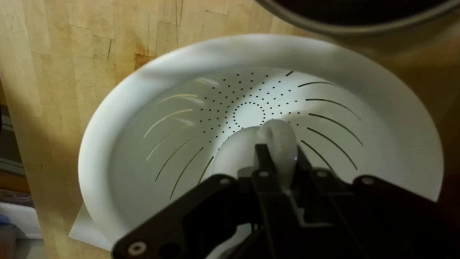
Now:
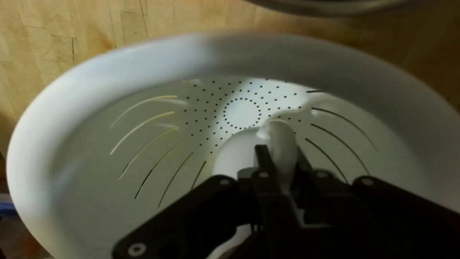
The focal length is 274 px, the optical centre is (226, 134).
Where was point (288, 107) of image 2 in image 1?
[289, 112]
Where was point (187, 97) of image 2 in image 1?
[205, 97]
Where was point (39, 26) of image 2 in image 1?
[84, 27]
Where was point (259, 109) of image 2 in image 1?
[264, 112]
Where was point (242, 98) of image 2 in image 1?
[251, 102]
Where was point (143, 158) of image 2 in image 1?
[163, 147]
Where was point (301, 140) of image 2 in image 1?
[299, 141]
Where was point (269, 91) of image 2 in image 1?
[274, 98]
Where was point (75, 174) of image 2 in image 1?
[127, 144]
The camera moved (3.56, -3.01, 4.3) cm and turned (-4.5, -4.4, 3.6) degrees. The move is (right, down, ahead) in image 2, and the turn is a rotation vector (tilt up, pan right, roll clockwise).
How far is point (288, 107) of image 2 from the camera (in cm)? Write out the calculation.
In image 1: (289, 112)
Lens distortion: small
With the camera's turn undone = (289, 112) rotated by (4.5, 4.4, -3.6) degrees = (310, 85)
Shift in x = 310 - 288 = 22 px
Pixels from centre = 310 - 226 = 84 px
Depth = (focal length × move right - pixels from centre × move ahead) / shift = (274 × 3.56 - 84 × 4.3) / 22 = (975.44 - 361.2) / 22 = 614.24 / 22 = 27.9 cm
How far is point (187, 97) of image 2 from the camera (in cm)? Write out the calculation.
In image 1: (205, 97)
Lens distortion: small
With the camera's turn undone = (205, 97) rotated by (4.5, 4.4, -3.6) degrees = (223, 76)
Shift in x = 223 - 187 = 36 px
Pixels from centre = 223 - 226 = -3 px
Depth = (focal length × move right - pixels from centre × move ahead) / shift = (274 × 3.56 - (-3) × 4.3) / 36 = (975.44 - (-12.9)) / 36 = 988.34 / 36 = 27.5 cm
